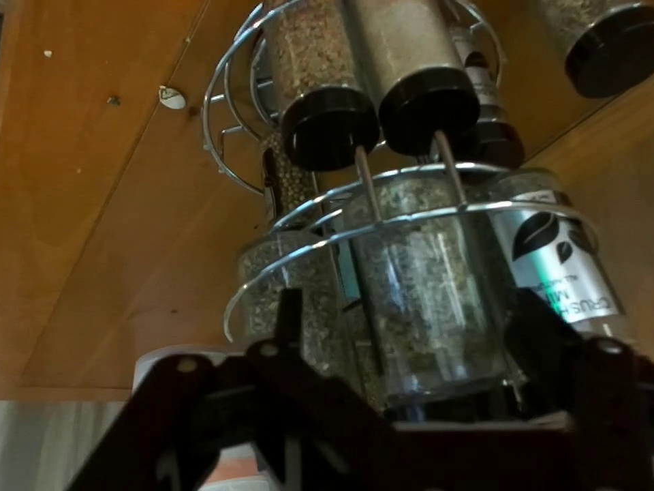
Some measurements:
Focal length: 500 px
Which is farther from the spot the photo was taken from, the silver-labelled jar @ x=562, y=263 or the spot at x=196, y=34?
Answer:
The spot at x=196, y=34, by depth.
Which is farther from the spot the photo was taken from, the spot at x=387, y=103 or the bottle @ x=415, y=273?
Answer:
The spot at x=387, y=103, by depth.
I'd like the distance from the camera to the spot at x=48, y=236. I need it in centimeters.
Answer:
Its depth is about 41.0 cm.
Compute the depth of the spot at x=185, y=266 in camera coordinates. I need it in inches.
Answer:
The depth is 19.4 in.
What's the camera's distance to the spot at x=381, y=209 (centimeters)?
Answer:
The spot at x=381, y=209 sits about 17.4 cm away.
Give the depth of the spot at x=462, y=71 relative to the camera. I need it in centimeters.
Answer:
21.5 cm.
